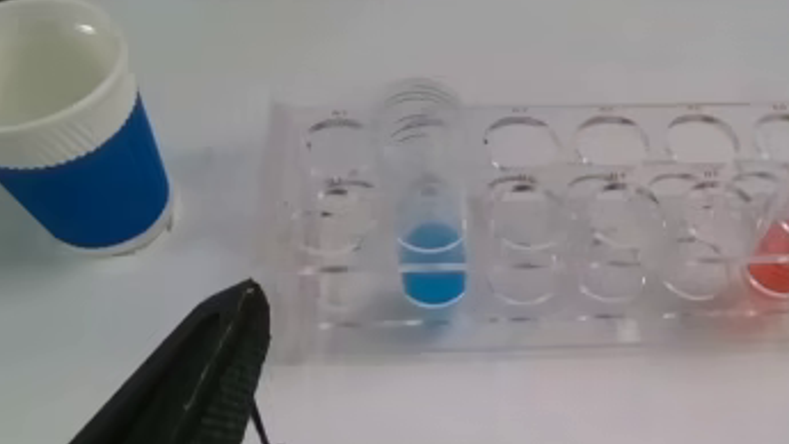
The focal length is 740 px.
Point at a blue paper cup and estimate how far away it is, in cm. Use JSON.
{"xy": [24, 85], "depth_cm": 29.4}
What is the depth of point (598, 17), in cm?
43.6
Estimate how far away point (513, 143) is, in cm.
30.1
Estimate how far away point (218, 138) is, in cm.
38.3
